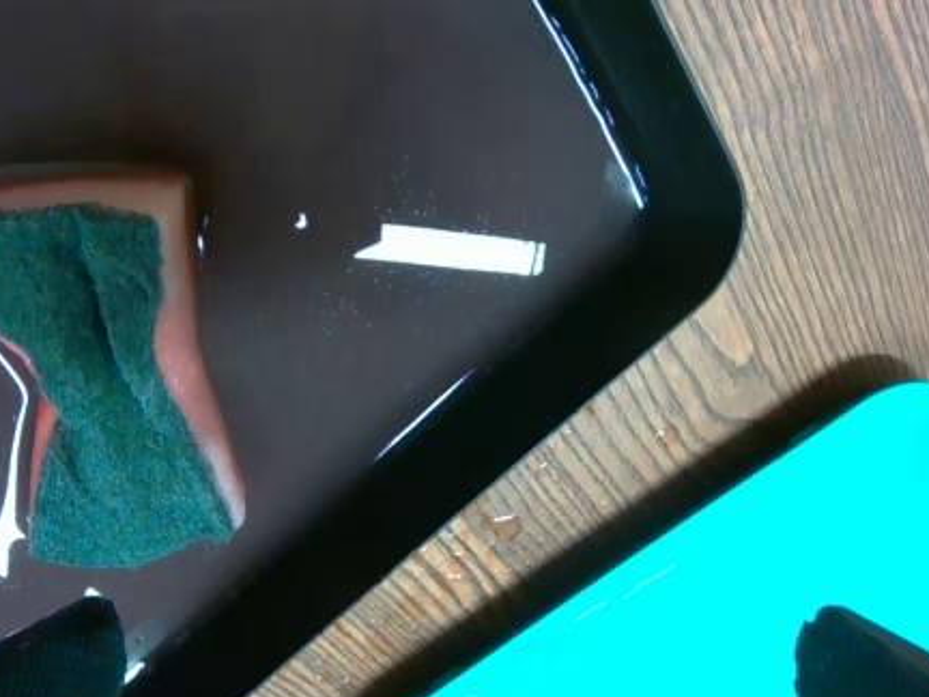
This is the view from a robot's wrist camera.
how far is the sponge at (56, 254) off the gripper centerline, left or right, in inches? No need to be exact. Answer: 3 to the left
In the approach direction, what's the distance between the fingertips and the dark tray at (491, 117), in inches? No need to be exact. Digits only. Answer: 5
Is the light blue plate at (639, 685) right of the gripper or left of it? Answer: right
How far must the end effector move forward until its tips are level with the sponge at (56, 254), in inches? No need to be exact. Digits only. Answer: 3
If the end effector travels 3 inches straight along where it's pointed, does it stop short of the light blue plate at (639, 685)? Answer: Yes.
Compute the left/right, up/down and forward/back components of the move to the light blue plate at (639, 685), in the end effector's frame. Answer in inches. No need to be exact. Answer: 3 to the right, then 7 down, then 6 forward
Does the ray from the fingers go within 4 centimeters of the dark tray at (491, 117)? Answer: No.
